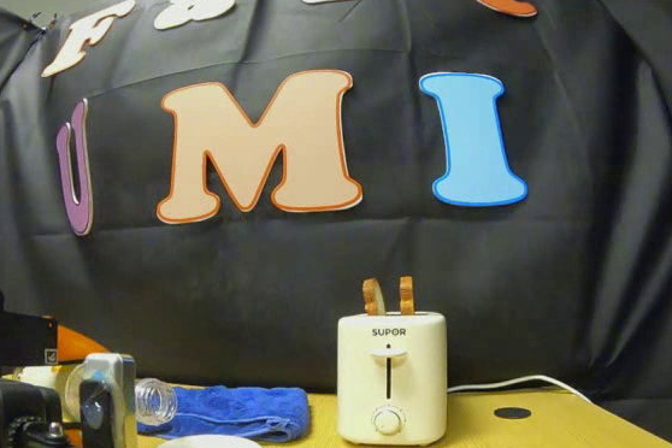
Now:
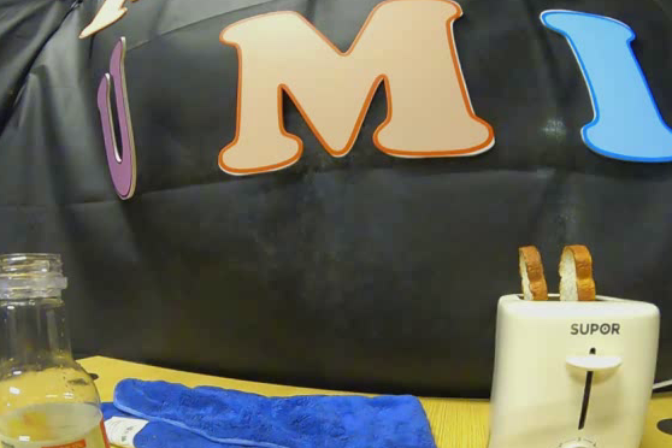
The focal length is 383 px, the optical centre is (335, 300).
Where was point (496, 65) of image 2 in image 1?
[374, 130]
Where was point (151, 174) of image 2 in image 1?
[102, 217]
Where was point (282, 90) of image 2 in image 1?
[206, 155]
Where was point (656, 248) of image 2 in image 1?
[491, 275]
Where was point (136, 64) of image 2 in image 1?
[93, 116]
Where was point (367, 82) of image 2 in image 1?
[270, 150]
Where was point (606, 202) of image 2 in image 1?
[449, 241]
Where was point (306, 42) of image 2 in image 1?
[227, 113]
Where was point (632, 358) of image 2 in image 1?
[422, 350]
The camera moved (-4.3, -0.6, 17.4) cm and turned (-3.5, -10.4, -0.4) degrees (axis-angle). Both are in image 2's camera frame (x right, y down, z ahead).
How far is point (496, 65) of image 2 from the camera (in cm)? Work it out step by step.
Match in image 1: (374, 130)
Lens distortion: too large to triangulate
Depth by eye ≈ 38.7 cm
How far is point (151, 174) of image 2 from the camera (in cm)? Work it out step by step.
Match in image 1: (102, 217)
Lens distortion: too large to triangulate
Depth by eye ≈ 56.3 cm
